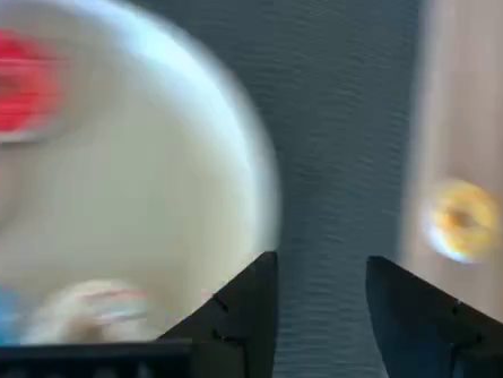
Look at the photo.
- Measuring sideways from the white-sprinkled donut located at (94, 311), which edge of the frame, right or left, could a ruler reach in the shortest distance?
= left
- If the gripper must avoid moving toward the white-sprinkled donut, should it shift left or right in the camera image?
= right
